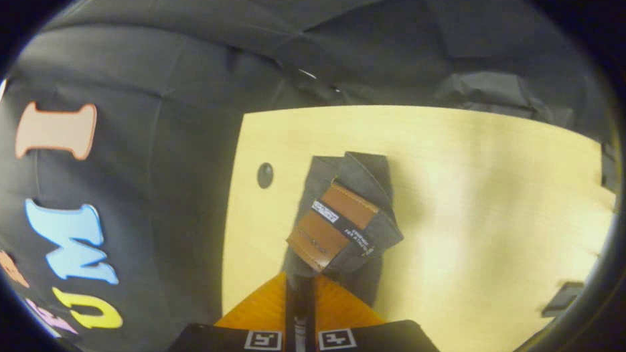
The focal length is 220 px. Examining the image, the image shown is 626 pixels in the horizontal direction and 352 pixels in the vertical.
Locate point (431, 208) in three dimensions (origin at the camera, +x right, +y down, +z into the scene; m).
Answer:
(0.133, 0.040, 0.212)

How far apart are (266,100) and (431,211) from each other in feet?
2.008

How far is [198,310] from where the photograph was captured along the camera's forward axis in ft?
1.979

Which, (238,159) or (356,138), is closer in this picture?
(356,138)

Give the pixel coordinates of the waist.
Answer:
(339,232)

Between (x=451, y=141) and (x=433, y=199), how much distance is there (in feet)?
0.247

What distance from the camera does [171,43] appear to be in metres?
0.378

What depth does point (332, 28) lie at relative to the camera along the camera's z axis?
39.9 centimetres

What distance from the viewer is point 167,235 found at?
0.520 metres

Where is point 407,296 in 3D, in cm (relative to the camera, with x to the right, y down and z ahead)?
(12.2, 17.0, 21.2)

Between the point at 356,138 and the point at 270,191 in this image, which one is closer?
the point at 356,138

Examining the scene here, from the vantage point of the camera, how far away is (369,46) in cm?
47.2

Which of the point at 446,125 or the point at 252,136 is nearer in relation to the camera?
the point at 446,125

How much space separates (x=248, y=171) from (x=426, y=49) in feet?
2.088

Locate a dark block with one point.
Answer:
[562, 298]

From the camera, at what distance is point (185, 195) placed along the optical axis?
555 millimetres

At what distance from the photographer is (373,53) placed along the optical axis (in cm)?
50.7

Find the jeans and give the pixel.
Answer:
(319, 185)

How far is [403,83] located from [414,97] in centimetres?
11.0

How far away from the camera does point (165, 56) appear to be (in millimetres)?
388
